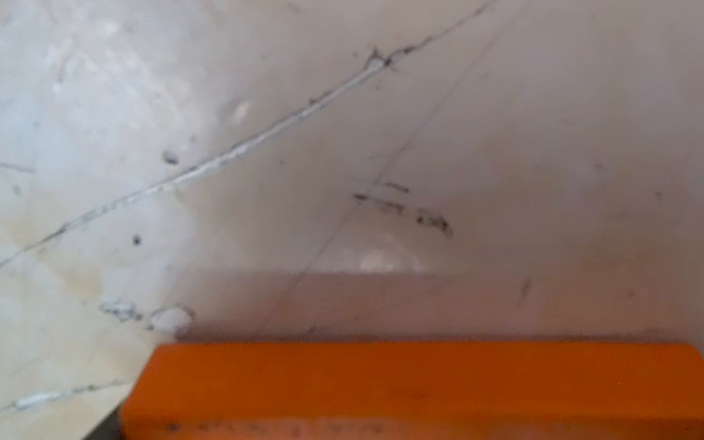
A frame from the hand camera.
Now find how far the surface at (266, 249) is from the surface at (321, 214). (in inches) It comes to 0.4 in.
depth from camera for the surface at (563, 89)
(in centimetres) Close to 7.6 cm.
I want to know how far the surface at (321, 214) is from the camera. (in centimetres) That's 9.0 cm.
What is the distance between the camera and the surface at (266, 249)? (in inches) The surface at (266, 249) sits about 3.7 in away.
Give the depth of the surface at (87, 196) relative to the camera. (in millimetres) About 92 mm from the camera.
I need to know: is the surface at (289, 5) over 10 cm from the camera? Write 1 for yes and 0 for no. 0
